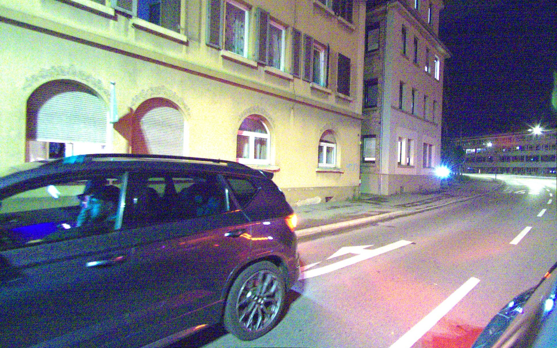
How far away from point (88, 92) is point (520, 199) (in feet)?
63.5

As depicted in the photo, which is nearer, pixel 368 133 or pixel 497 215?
pixel 497 215

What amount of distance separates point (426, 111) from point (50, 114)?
2095 centimetres

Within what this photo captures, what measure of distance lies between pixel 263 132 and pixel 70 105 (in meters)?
5.64

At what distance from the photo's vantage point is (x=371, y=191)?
16.4 metres

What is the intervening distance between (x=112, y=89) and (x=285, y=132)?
216 inches

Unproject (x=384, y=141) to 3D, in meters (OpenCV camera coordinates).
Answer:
(6.05, -1.55, 15.92)

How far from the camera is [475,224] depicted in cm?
825

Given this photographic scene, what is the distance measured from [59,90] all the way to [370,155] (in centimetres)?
1478

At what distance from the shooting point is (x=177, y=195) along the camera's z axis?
7.54 ft

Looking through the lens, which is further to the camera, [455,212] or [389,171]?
[389,171]

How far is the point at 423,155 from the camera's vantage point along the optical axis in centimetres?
1924

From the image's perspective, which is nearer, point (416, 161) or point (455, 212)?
point (455, 212)

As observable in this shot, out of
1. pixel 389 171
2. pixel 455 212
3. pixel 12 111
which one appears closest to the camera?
pixel 12 111

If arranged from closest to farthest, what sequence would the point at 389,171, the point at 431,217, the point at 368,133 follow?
the point at 431,217, the point at 389,171, the point at 368,133

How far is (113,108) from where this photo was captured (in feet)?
20.6

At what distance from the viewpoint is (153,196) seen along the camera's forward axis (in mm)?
2108

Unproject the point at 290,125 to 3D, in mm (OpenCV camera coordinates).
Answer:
(564, -1553, 10221)

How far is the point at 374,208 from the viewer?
10240mm

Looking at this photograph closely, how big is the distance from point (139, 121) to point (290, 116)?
512 centimetres

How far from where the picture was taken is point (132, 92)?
257 inches

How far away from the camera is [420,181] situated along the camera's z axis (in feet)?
61.5

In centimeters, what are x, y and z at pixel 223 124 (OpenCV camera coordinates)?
(-147, -126, 824)
